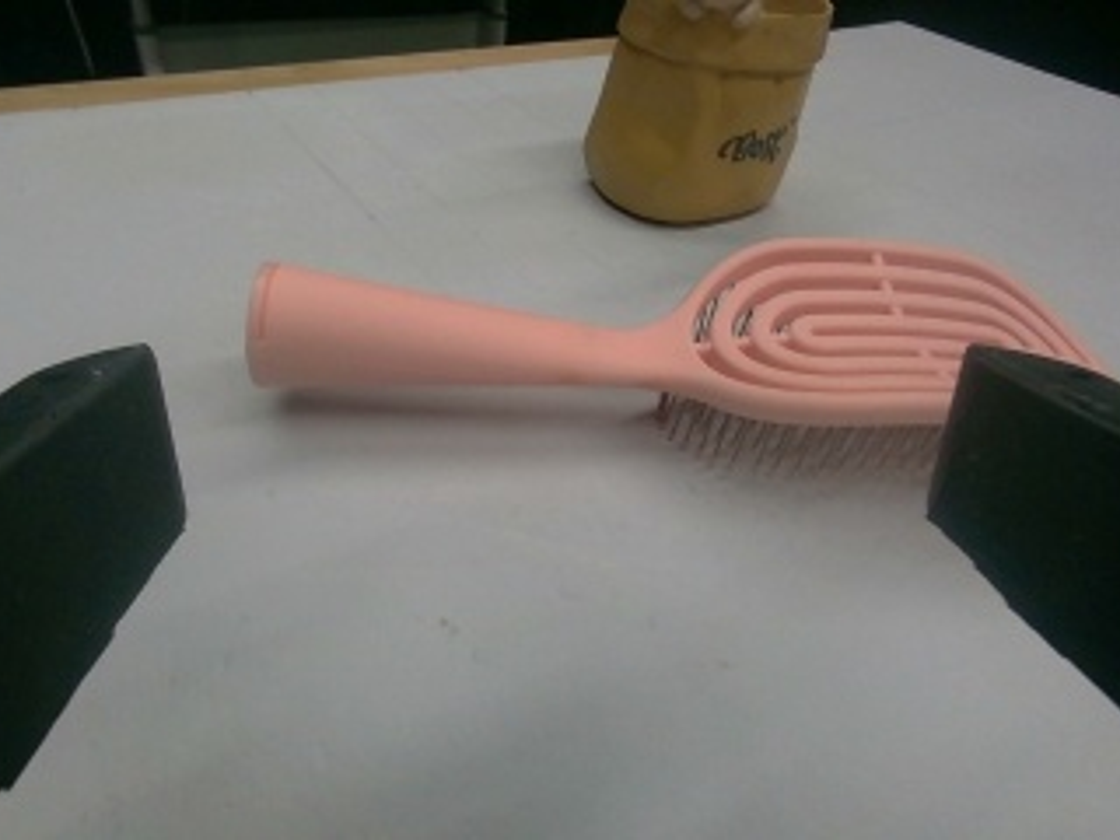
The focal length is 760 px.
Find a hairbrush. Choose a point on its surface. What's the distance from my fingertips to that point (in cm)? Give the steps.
Where the fingertips would meet: pixel (552, 388), depth ≈ 10.8 cm
Hairbrush: pixel (617, 337), depth ≈ 19.3 cm
Forward = object depth - fingertip depth = 19.3 - 10.8 = 8.5 cm
Right of the fingertips ≈ 2.0 cm
Down from the fingertips ≈ -1.7 cm
Straight-line distance = √(forward² + right² + down²) = √(8.5² + 2.0² + (-1.7)²) = 8.9 cm
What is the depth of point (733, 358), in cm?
19.0
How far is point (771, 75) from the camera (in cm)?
27.0
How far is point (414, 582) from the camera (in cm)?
16.3
